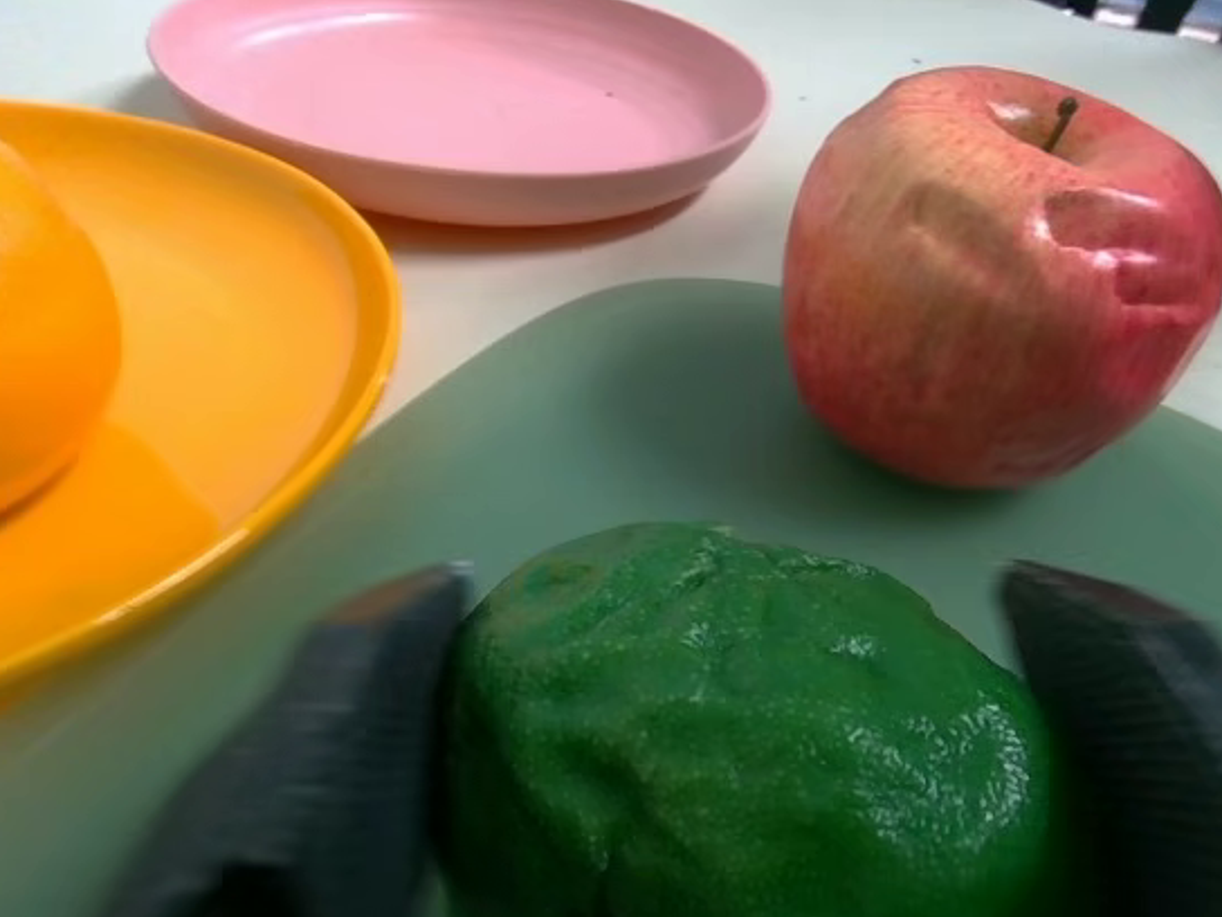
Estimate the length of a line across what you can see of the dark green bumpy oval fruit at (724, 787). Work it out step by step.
Physical size ≈ 5.7 cm
Endpoints: (443, 787), (1072, 787)
Size in pixels = 1072 - 443 = 629 px
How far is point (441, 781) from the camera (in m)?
0.086
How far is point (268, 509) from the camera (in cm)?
13.0
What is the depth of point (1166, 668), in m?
0.072
